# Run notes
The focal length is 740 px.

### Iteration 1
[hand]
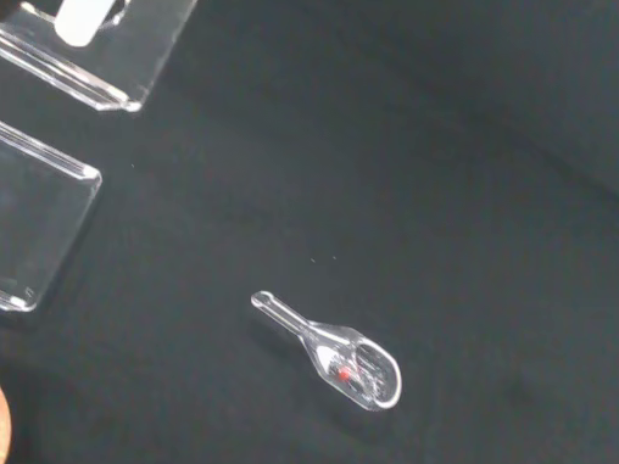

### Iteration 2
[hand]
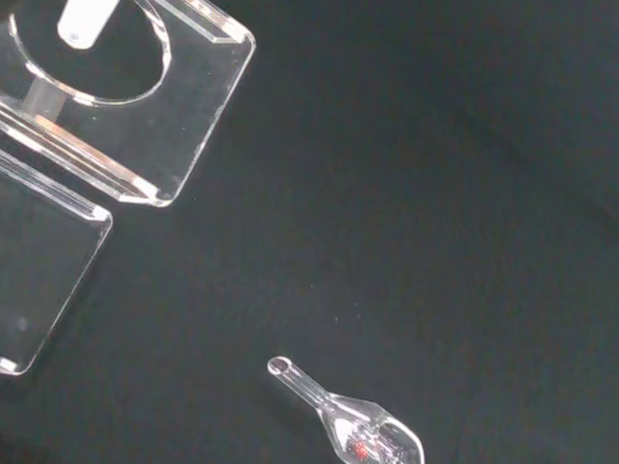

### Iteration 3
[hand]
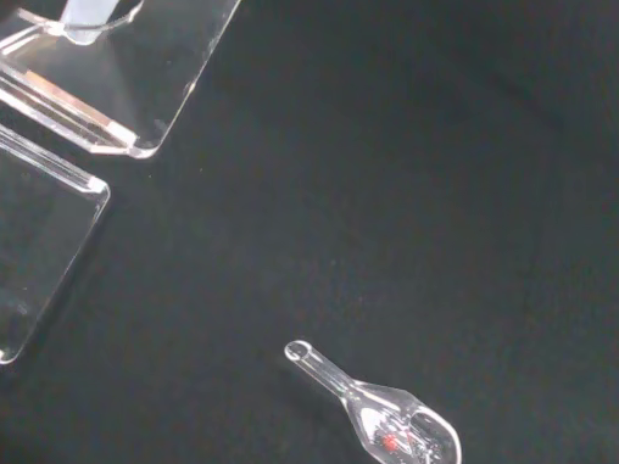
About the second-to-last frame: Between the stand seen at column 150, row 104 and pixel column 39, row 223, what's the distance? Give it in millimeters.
182
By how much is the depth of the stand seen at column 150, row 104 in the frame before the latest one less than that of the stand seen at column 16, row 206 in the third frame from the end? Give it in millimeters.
188

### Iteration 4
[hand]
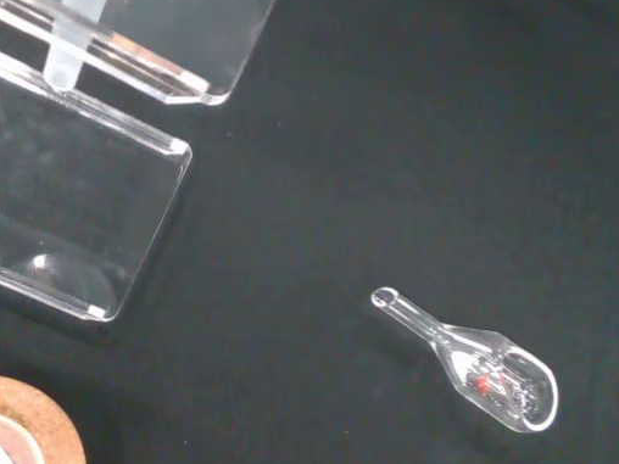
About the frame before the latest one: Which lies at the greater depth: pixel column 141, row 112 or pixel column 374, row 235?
pixel column 374, row 235
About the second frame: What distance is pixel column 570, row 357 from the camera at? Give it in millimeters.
542
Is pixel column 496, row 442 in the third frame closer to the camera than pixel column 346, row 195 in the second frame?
yes
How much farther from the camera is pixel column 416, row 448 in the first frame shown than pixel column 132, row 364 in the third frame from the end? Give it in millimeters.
96
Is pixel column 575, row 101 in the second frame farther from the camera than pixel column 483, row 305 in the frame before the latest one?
yes
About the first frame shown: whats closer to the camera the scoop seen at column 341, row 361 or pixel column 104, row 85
pixel column 104, row 85
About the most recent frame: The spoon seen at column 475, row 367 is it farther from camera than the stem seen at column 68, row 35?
yes
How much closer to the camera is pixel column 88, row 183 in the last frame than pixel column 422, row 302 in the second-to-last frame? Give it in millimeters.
84
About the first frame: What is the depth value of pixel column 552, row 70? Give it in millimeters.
728
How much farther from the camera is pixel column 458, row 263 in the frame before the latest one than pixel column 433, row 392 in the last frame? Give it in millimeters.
78
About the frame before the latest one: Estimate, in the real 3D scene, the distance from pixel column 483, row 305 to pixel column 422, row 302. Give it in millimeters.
46
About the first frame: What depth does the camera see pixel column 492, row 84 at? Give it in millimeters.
670
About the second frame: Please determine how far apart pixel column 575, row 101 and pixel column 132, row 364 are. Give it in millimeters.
471
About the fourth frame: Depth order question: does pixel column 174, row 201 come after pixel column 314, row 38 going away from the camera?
no
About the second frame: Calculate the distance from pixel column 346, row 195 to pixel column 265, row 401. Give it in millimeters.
152
